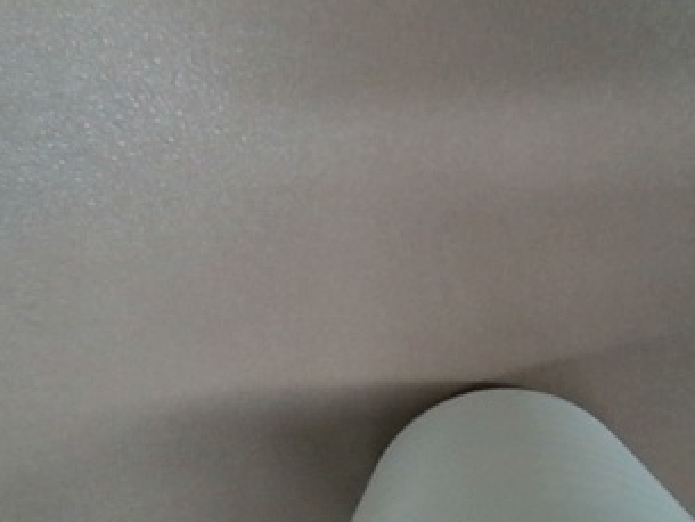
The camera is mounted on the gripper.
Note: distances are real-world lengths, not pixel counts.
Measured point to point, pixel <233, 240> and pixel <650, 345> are 85 mm apart.
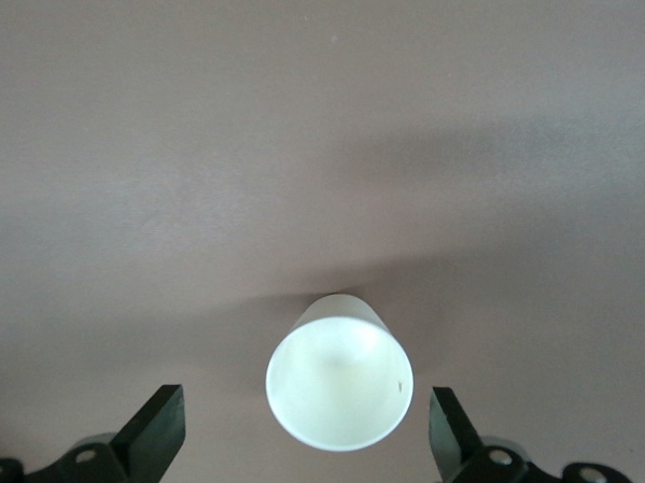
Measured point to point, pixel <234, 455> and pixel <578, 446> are 263 mm apart.
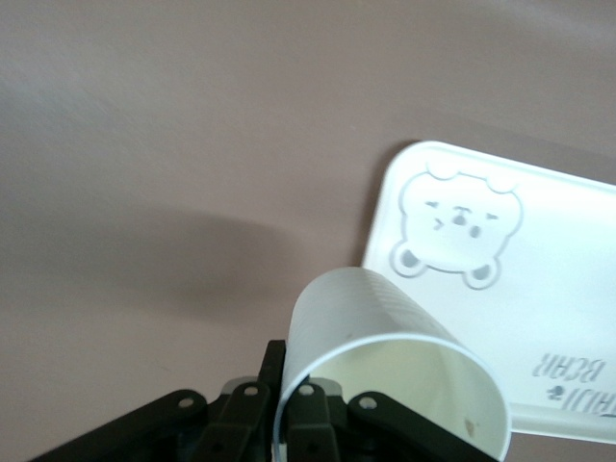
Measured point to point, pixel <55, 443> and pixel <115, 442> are 261 mm apart.
